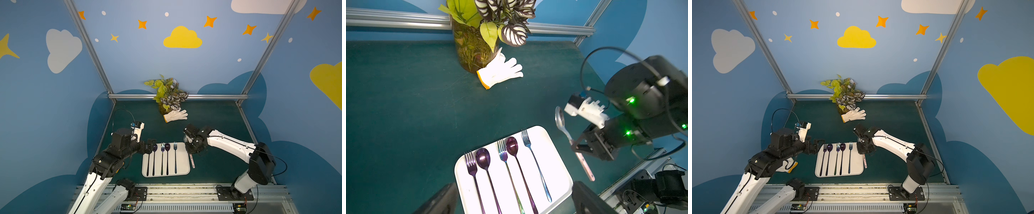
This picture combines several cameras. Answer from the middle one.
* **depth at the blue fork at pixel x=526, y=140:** 39.1 cm.
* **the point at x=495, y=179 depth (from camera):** 32.6 cm.
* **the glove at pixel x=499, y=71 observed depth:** 45.8 cm.
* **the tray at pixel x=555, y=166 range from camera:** 38.5 cm.
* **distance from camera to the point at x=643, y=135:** 20.1 cm.
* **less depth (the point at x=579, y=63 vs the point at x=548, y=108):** The point at x=548, y=108.
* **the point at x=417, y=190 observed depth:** 27.3 cm.
